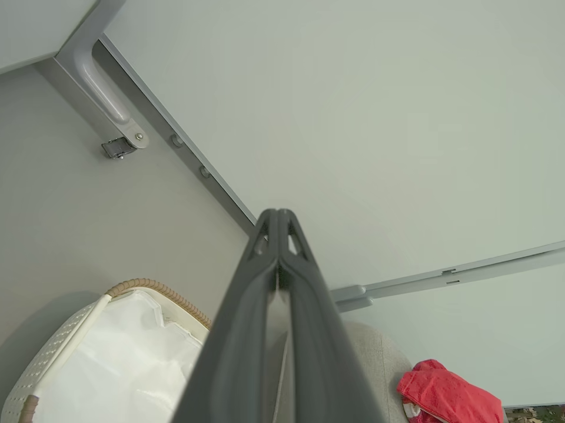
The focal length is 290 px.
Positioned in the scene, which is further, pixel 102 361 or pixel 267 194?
pixel 267 194

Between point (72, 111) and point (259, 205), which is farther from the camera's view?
point (259, 205)

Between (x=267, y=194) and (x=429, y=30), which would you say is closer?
(x=429, y=30)

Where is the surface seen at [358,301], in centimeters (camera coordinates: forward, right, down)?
(95.5, 25.2, 29.6)

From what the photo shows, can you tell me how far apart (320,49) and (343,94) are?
0.302 feet

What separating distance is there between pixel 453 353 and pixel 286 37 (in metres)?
1.19

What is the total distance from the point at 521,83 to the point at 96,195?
0.78 m

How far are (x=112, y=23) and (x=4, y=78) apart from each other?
21.7 cm

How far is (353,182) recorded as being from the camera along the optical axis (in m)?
0.67

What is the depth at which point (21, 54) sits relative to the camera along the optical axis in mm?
364

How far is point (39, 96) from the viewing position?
469mm

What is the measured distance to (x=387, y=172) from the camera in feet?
2.09

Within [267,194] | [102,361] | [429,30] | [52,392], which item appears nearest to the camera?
[52,392]

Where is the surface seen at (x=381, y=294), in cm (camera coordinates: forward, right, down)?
(92.0, 31.3, 26.3)

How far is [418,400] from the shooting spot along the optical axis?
0.51m

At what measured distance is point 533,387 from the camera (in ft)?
3.71

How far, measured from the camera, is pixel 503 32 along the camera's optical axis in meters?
0.43

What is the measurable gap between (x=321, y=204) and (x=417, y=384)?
41.8cm

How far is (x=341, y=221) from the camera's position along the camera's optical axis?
0.75 metres

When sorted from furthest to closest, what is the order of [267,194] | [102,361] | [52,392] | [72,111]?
[267,194] → [72,111] → [102,361] → [52,392]

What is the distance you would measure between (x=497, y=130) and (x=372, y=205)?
286 millimetres

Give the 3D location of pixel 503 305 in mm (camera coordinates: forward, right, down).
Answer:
(854, 654, 278)

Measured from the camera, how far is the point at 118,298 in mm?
372
